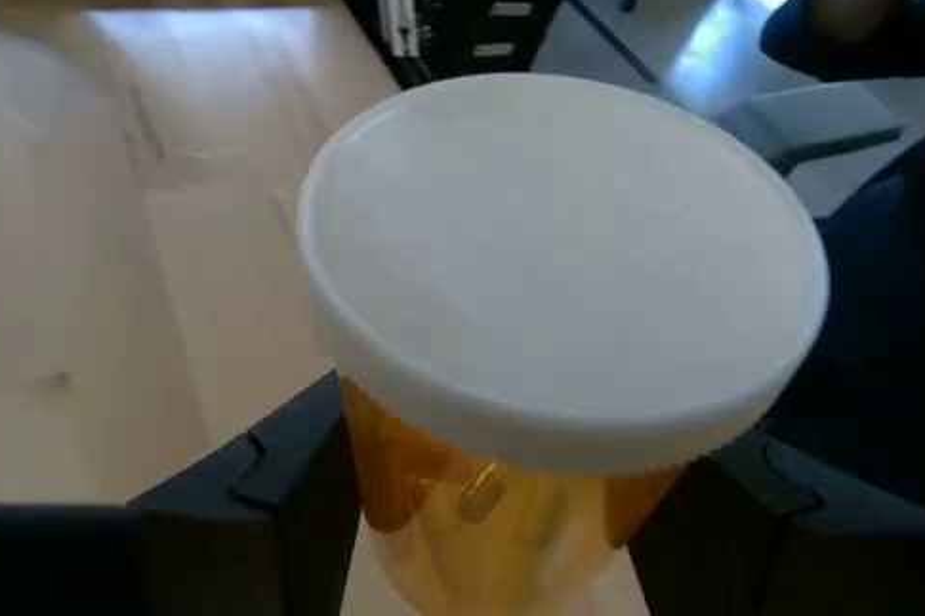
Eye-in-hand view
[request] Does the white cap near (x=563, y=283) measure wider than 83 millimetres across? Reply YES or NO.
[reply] NO
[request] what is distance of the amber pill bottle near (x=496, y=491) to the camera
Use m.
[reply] 0.062 metres
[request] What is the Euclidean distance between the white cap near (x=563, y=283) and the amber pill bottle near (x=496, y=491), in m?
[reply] 0.022 metres
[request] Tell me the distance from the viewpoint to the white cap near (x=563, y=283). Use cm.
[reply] 6.0 centimetres
